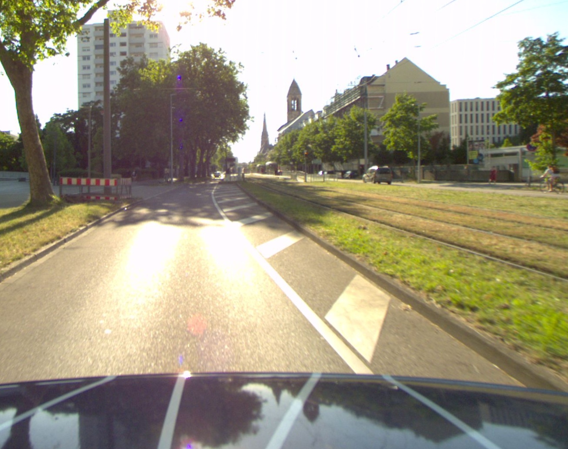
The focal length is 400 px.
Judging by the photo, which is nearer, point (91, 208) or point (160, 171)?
point (91, 208)

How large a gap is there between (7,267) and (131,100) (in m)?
34.4

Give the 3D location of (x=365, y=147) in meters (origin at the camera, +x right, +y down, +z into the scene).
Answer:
(11.63, -12.34, 66.84)

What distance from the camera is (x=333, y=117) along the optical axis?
3242 inches

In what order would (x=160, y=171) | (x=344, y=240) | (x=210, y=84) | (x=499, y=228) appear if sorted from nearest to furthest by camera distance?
(x=344, y=240), (x=499, y=228), (x=210, y=84), (x=160, y=171)

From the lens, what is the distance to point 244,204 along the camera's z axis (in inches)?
682

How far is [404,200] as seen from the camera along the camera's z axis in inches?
743

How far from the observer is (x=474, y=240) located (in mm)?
8899

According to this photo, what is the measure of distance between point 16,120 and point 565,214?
1700 cm

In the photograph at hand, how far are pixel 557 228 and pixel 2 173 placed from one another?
2795 inches

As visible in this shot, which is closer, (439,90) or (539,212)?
(539,212)

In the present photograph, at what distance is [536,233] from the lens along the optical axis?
9944 millimetres

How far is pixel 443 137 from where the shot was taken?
78.2m

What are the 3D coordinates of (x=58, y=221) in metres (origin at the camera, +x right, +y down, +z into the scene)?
(-6.31, 0.01, 10.00)

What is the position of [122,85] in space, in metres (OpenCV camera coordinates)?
(-20.06, -17.11, 44.39)

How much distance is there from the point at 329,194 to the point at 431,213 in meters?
9.95

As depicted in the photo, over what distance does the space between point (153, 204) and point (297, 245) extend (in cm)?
1083

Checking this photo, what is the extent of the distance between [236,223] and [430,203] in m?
9.17

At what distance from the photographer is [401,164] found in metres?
77.8

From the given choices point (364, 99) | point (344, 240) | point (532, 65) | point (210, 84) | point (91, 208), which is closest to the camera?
point (344, 240)

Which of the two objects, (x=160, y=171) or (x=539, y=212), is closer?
(x=539, y=212)

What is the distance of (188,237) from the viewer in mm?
9318

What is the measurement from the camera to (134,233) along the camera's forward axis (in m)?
9.87
